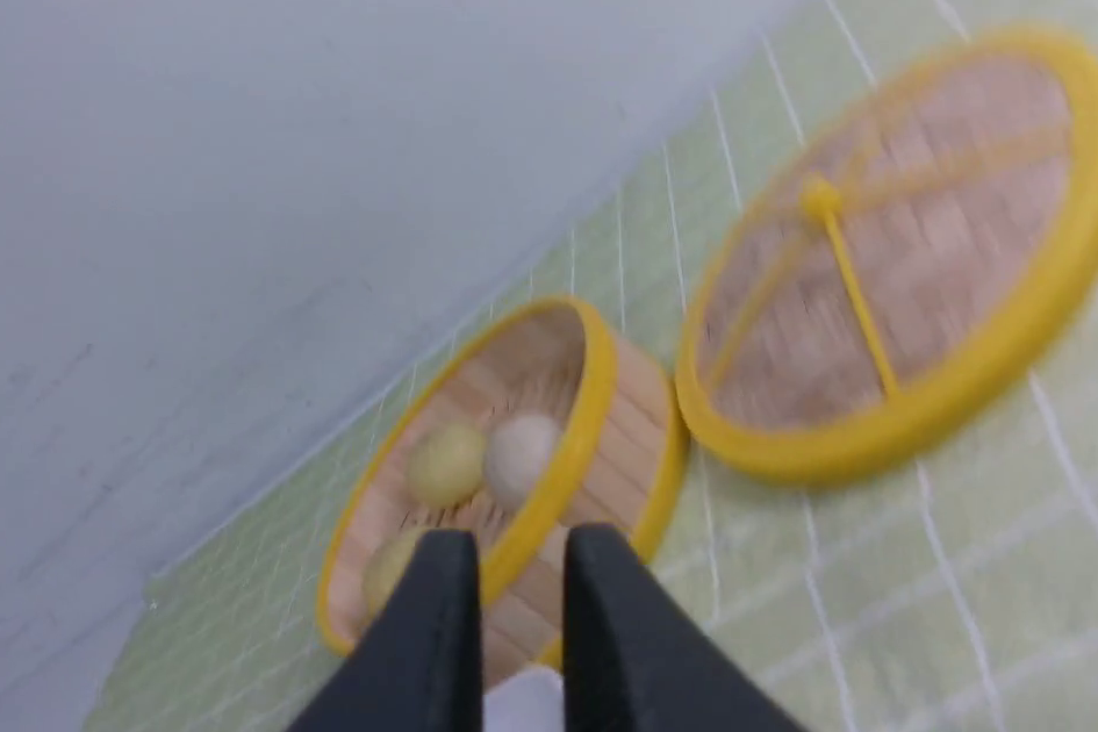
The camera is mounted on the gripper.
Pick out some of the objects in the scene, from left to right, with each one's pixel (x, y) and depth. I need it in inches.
beige ball: [444, 469]; 23.0 in
beige ball: [522, 447]; 21.0 in
round wooden basket: [618, 459]; 19.7 in

